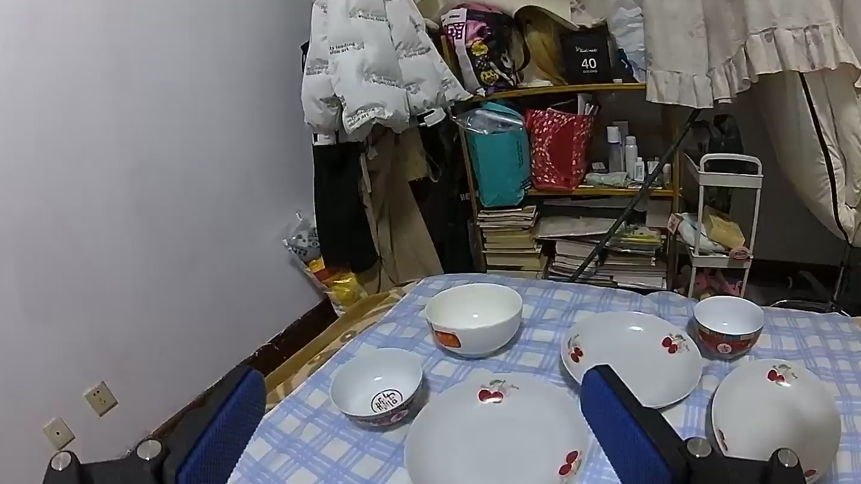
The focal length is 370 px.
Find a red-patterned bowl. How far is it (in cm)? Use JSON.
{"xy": [729, 324], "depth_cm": 39.6}
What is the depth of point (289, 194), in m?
1.289
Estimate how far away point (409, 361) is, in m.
0.449
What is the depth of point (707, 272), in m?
1.030
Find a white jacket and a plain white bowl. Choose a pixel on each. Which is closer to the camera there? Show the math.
White jacket: pixel (373, 66), depth ~ 84.9 cm
Plain white bowl: pixel (457, 313), depth ~ 55.5 cm
Depths: 55.5 < 84.9
Closer: plain white bowl
